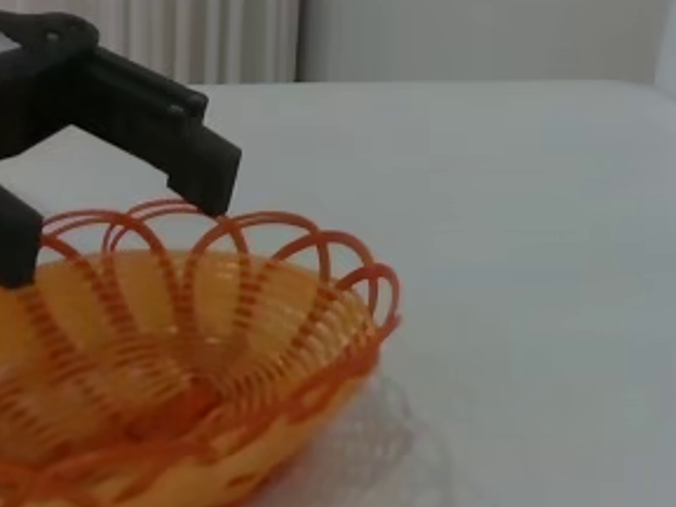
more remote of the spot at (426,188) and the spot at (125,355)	The spot at (426,188)
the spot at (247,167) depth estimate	0.67m
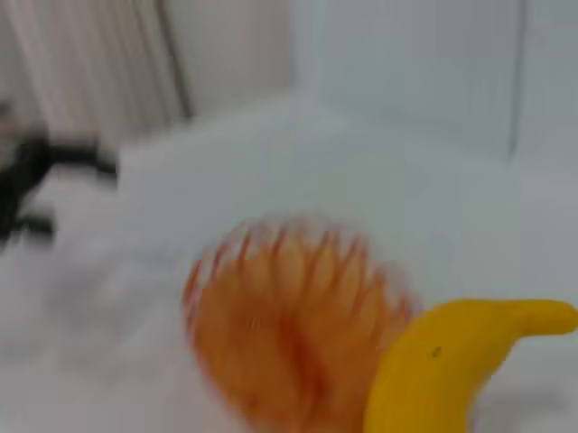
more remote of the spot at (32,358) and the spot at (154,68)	The spot at (154,68)
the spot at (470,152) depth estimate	0.54m
